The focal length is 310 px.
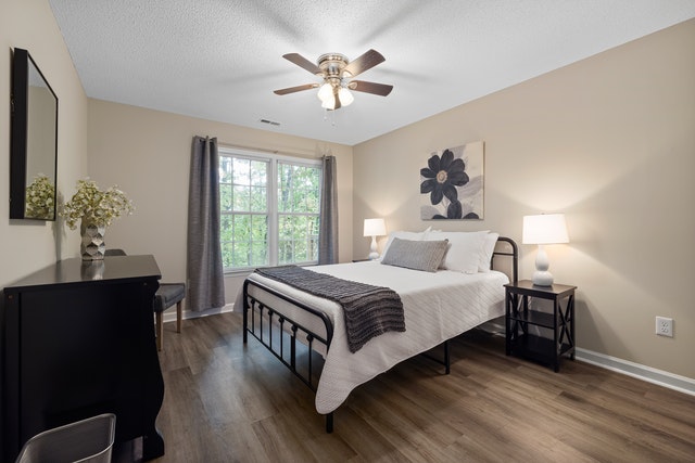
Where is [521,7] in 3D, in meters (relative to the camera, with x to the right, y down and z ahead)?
(1.10, -1.42, 1.95)

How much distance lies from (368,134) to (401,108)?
110 cm

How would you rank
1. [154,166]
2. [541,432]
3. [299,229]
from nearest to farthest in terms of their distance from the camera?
[541,432] < [154,166] < [299,229]

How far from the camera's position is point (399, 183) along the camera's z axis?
14.4 ft

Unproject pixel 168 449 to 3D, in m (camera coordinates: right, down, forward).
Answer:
(-0.92, 1.13, 1.60)

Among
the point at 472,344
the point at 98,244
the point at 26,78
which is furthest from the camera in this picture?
the point at 472,344

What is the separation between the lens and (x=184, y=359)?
8.71 ft

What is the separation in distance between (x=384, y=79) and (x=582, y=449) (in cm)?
300

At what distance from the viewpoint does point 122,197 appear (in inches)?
88.0

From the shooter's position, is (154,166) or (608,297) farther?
(154,166)

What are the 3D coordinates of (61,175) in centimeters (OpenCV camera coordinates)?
(-202, -40, 218)

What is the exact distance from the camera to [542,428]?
1.75 meters

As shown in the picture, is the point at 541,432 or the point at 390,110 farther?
the point at 390,110

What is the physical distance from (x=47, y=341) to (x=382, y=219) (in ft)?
12.4

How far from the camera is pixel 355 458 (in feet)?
5.06

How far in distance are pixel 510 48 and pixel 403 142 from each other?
6.53 feet

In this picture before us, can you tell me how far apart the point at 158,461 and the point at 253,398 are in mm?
624

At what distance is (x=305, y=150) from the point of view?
479 centimetres

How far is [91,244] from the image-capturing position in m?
2.04

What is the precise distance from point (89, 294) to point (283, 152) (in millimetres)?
3535

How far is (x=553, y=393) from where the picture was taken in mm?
2119

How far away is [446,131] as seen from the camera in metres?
3.69

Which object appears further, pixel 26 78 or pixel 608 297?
pixel 608 297
